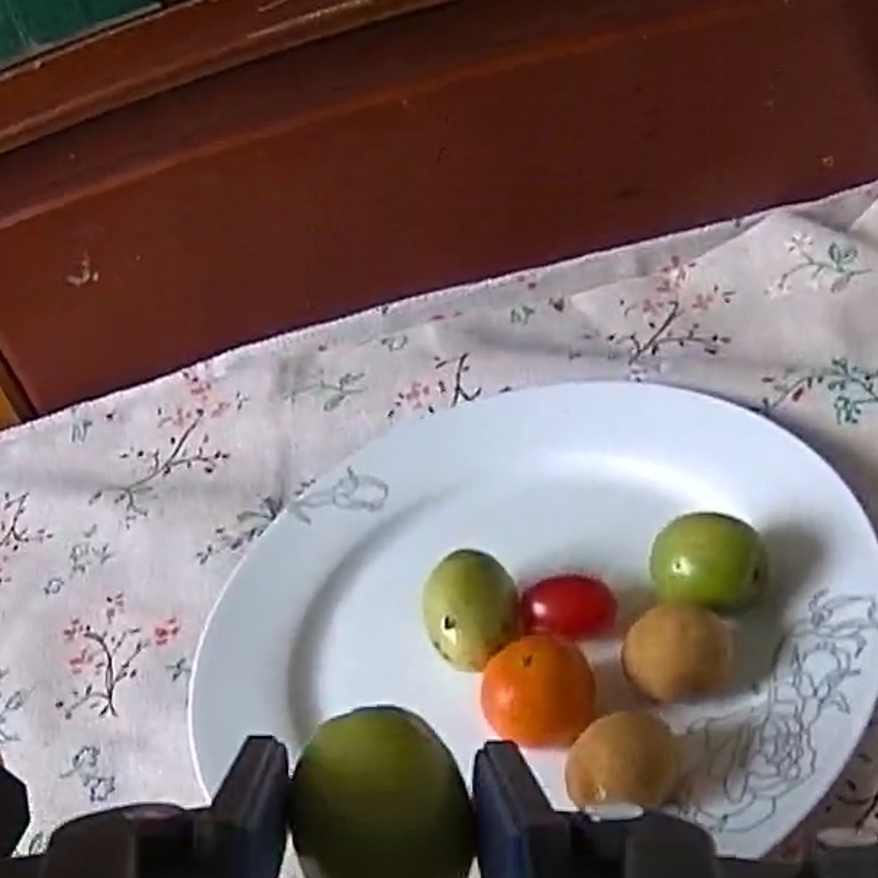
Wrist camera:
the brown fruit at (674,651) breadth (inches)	1.1
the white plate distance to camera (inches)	14.0
